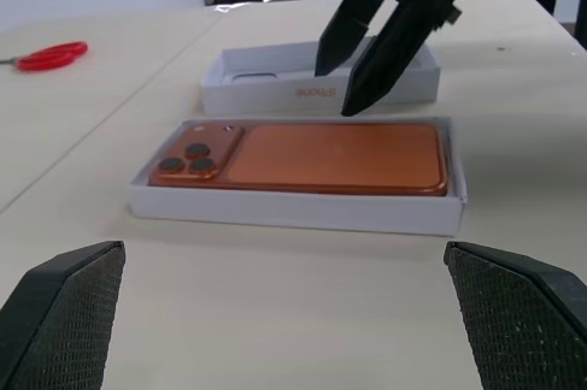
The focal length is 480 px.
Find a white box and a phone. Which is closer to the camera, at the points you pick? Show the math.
White box: at (424, 216), depth ≈ 22.3 cm
Phone: at (223, 146), depth ≈ 28.6 cm
Compare the depths: 22.3 < 28.6
Answer: white box
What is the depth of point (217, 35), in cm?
60.2
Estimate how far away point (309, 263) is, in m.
0.22
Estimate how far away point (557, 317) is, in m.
0.07
